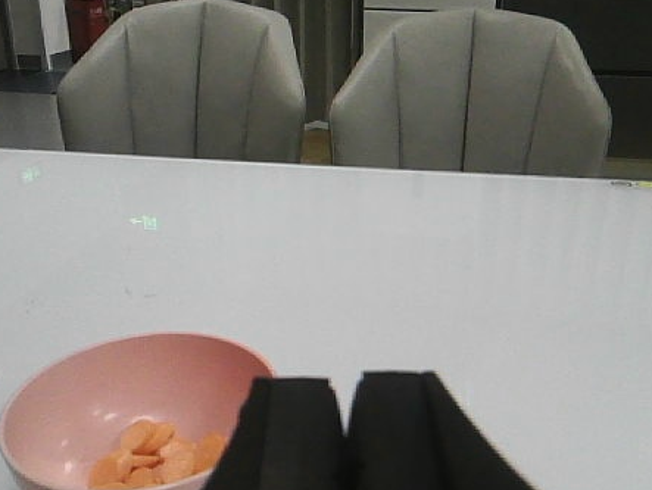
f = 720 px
Taking 36 inches as the threshold, is the spot at pixel (614, 314) beyond it from the camera? -> nope
Which is the far one, the spot at pixel (557, 440) or the spot at pixel (524, 261)? -> the spot at pixel (524, 261)
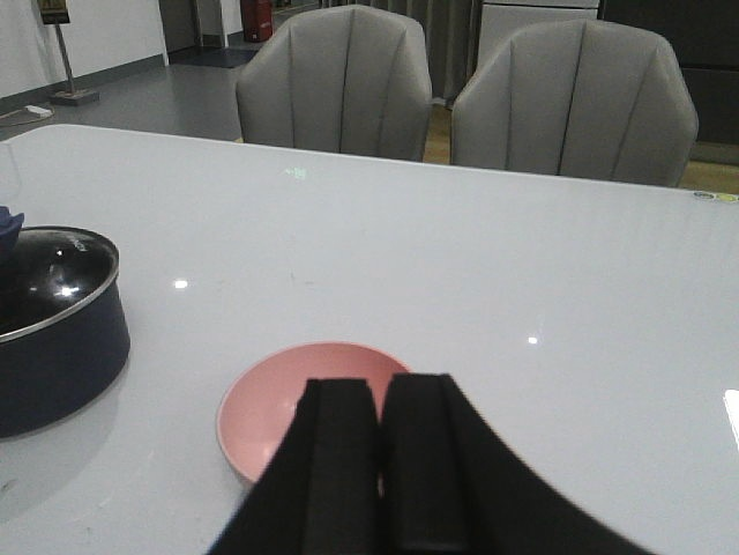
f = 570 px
Taking 20 inches as the threshold, is the spot at pixel (304, 275) beyond it from the camera? -> yep
Which is the far one, the spot at pixel (379, 359) or the spot at pixel (377, 97)? -> the spot at pixel (377, 97)
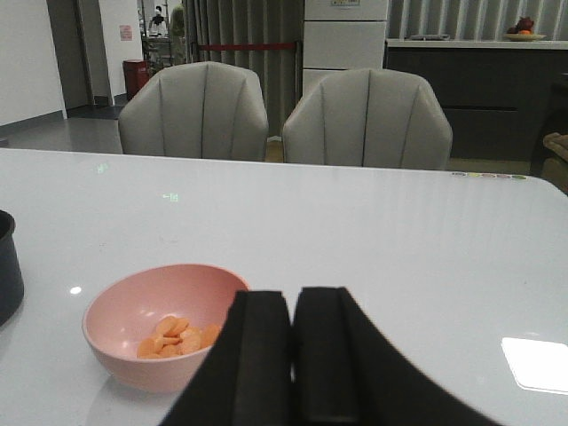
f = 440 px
Taking 15 inches as the threshold, is the spot at pixel (81, 290) beyond it from the camera? -> yep
Which is the far one, the spot at pixel (427, 285) or the spot at pixel (95, 162)? -> the spot at pixel (95, 162)
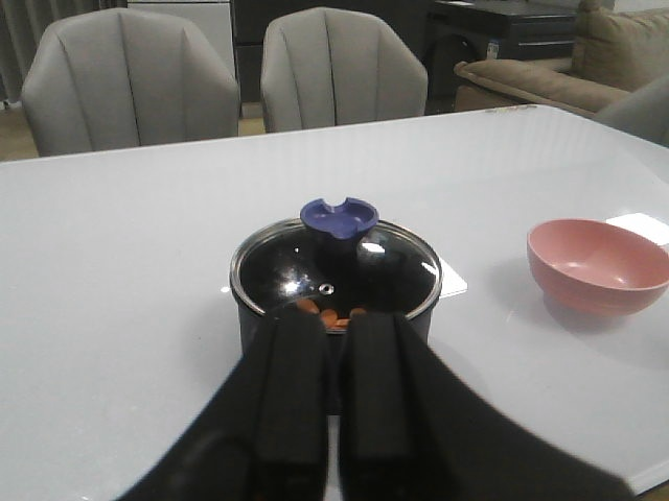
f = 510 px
Taking 1 inch as the threshold, is the spot at pixel (235, 483) beyond it from the camera? -> yep
Which is the far one, the spot at pixel (642, 114) or the spot at pixel (281, 363)? -> the spot at pixel (642, 114)
